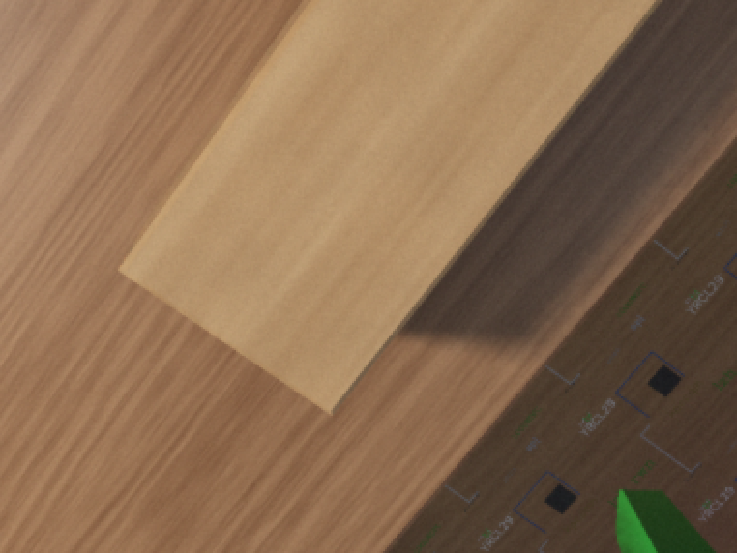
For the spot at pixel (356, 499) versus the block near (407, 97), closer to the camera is the block near (407, 97).
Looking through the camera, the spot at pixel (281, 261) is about 26.4 centimetres away.
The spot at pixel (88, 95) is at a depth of 31.6 centimetres.
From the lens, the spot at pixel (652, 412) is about 134.6 centimetres away.
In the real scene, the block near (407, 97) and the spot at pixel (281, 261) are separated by 4.5 centimetres, point to point.
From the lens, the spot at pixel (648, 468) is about 136.6 centimetres away.
